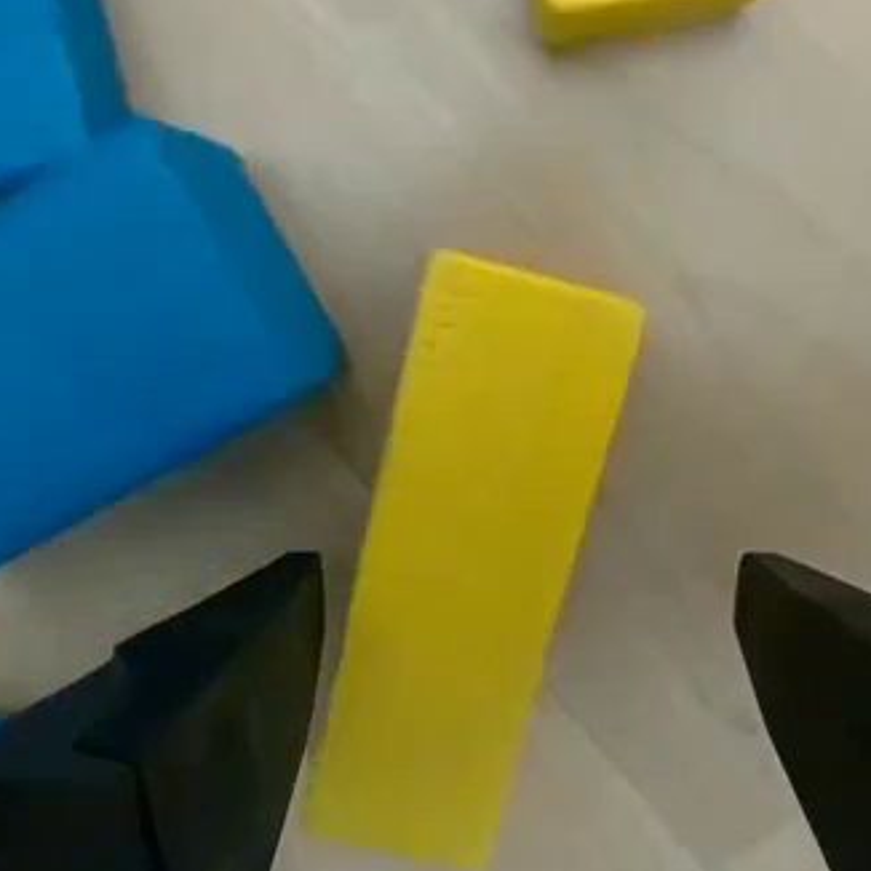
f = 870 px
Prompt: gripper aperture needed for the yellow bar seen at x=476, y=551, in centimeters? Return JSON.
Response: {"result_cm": 2.5}

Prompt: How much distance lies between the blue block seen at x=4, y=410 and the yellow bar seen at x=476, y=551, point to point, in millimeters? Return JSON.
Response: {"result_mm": 54}

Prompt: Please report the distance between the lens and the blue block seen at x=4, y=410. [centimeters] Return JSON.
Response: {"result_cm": 8.9}

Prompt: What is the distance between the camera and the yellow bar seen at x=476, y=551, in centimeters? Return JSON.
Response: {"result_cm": 10.3}

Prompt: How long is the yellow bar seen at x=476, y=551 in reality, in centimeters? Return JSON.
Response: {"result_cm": 7.5}

